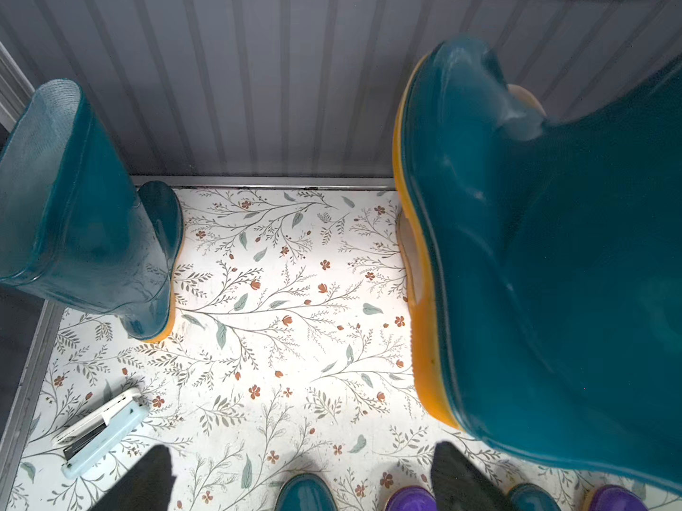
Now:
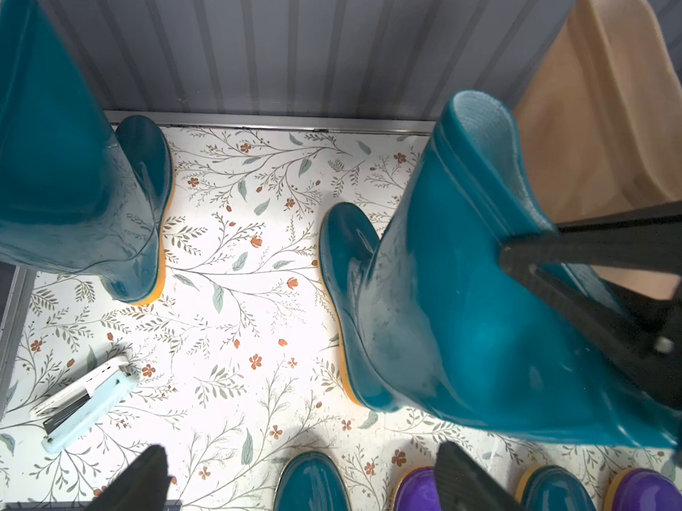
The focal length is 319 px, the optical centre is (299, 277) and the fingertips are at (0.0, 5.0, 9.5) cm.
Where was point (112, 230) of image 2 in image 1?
[135, 277]
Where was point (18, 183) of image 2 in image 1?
[76, 243]
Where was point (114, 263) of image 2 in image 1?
[135, 304]
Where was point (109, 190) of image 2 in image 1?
[135, 243]
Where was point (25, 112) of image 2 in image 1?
[83, 192]
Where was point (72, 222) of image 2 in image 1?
[107, 271]
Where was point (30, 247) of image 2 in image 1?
[77, 292]
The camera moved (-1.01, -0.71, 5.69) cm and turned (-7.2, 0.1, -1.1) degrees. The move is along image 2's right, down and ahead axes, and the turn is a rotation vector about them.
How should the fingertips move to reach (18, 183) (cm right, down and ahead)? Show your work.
In image 1: (76, 243)
Lens distortion: small
Without the rotation = (76, 243) rotated by (7.2, -0.1, 1.1) degrees = (71, 197)
Disparity in x = 71 - 18 = 53 px
Pixels from centre = 71 - 299 = -228 px
Depth = (focal length * move right - pixels from centre * move ahead) / disparity = (319 * (-1.01) - (-228) * 5.69) / 53 = (-322.19 - (-1297.32)) / 53 = 975.13 / 53 = 18.4 cm
Right of the camera ~ -16.2 cm
Down from the camera ~ -5.1 cm
Offset = (right, down, depth) - fingertips = (-16.2, -5.1, 18.4) - (0.0, 5.0, 9.5) = (-16.2, -10.1, 8.9) cm
If I closed now, would that point be between the fingertips? no
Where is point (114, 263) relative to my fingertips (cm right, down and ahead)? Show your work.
In image 1: (135, 304)
Lens distortion: small
Without the rotation = (135, 304) rotated by (7.2, -0.1, 1.1) degrees = (135, 261)
Disparity in x = 135 - 114 = 21 px
Pixels from centre = 135 - 299 = -164 px
Depth = (focal length * move right - pixels from centre * move ahead) / disparity = (319 * (-1.01) - (-164) * 5.69) / 21 = (-322.19 - (-933.16)) / 21 = 610.97 / 21 = 29.1 cm
Right of the camera = (x - centre x) * depth / focal length = (114 - 299) * 29.1 / 319 = -16.9 cm
Down from the camera = (y - centre y) * depth / focal length = (263 - 277) * 29.1 / 319 = -1.3 cm
Offset = (right, down, depth) - fingertips = (-16.9, -1.3, 29.1) - (0.0, 5.0, 9.5) = (-16.9, -6.3, 19.6) cm
If I closed now, would that point be between the fingertips? no
